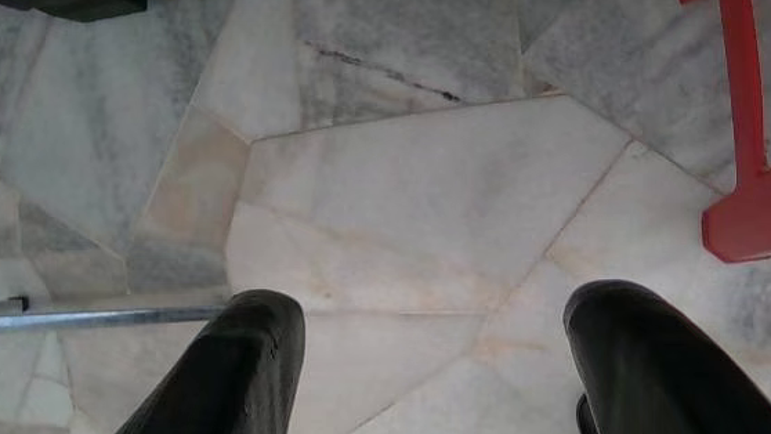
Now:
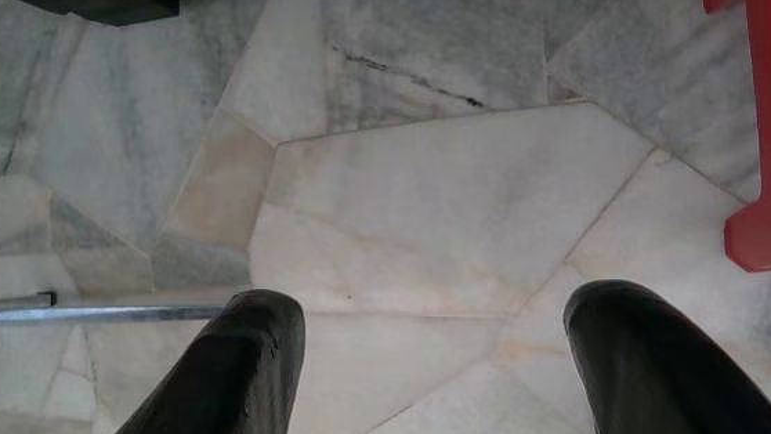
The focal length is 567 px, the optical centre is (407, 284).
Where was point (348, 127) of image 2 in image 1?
[323, 124]
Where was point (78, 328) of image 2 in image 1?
[51, 333]
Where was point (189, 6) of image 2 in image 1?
[158, 1]
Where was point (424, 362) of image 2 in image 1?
[405, 360]
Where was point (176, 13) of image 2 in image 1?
[143, 8]
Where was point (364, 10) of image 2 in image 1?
[336, 3]
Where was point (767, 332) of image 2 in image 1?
[745, 322]
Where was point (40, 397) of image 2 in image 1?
[15, 404]
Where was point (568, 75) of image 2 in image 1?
[544, 67]
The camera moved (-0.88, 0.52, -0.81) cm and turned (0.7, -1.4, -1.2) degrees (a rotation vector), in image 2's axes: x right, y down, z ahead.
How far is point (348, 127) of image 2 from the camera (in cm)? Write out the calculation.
Match in image 1: (323, 124)
Lens distortion: small
Corrected for the turn = (323, 124) rotated by (-0.7, 1.4, 1.2) degrees = (341, 130)
Disparity in x = 341 - 348 = -7 px, too small to triangulate
Depth by eye ≈ 75.6 cm
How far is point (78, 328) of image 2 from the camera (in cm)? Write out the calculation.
Match in image 1: (51, 333)
Lens distortion: small
Corrected for the turn = (51, 333) rotated by (-0.7, 1.4, 1.2) degrees = (69, 332)
Disparity in x = 69 - 78 = -9 px, too small to triangulate
Depth by eye ≈ 89.8 cm
